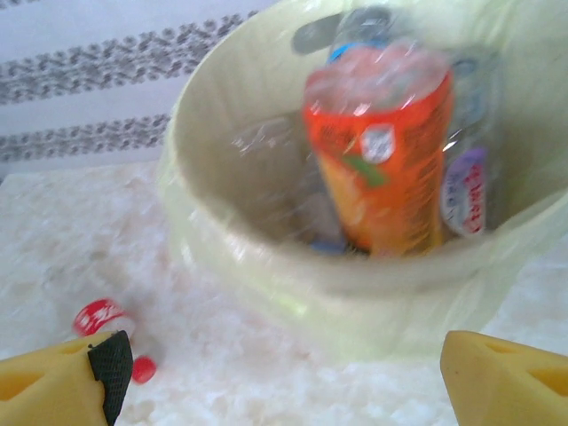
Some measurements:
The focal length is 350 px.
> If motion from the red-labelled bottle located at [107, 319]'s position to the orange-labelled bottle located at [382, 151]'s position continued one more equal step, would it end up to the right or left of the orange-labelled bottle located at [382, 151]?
right
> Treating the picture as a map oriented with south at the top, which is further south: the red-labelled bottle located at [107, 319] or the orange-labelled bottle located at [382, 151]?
the orange-labelled bottle
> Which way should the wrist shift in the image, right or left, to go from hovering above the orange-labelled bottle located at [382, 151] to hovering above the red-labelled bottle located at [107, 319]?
left
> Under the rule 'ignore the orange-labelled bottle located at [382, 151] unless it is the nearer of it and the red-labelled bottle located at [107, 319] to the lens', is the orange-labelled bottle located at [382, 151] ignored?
no
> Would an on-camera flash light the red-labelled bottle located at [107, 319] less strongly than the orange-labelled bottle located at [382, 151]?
yes
